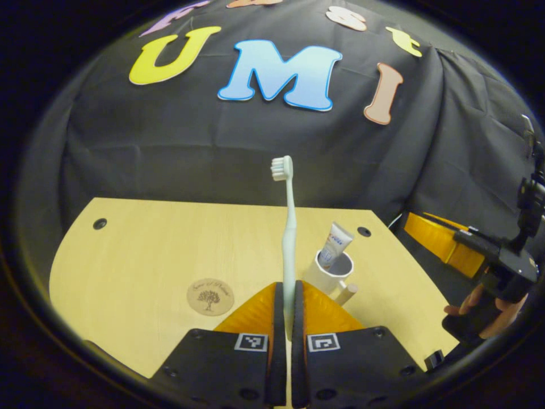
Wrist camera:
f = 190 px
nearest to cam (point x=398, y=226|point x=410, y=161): point x=410, y=161
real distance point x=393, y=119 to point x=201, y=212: 87.5 cm
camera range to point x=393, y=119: 56.6 cm
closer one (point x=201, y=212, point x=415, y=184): point x=201, y=212
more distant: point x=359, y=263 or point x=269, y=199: point x=269, y=199
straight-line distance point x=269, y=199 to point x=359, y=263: 43.4 cm
